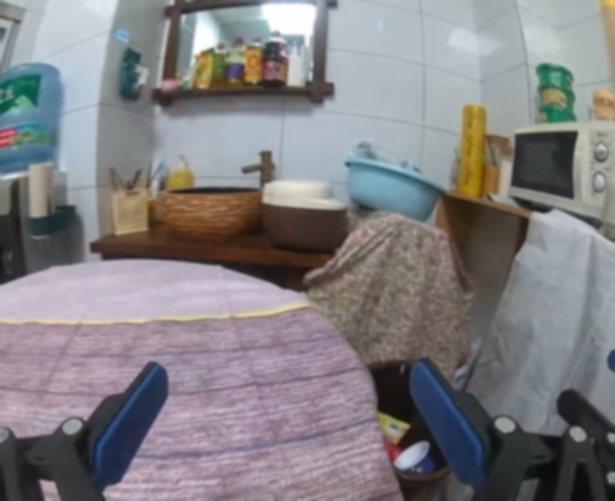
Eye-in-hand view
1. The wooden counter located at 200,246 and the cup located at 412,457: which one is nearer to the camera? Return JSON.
{"answer": "cup"}
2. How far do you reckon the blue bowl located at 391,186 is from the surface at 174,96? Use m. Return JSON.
{"answer_m": 0.944}
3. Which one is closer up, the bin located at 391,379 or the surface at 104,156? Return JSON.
{"answer": "bin located at 391,379"}
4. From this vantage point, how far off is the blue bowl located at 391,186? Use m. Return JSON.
{"answer_m": 0.843}
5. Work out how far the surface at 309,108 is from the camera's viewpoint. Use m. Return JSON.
{"answer_m": 1.135}
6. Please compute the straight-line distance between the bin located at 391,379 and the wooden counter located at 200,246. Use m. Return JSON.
{"answer_m": 0.605}
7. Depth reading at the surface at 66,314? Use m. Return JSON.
{"answer_m": 0.362}
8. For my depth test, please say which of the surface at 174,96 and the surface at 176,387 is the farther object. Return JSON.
{"answer": "surface at 174,96"}
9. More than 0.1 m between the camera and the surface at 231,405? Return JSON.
{"answer": true}
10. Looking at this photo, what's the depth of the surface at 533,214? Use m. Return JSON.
{"answer_m": 0.594}
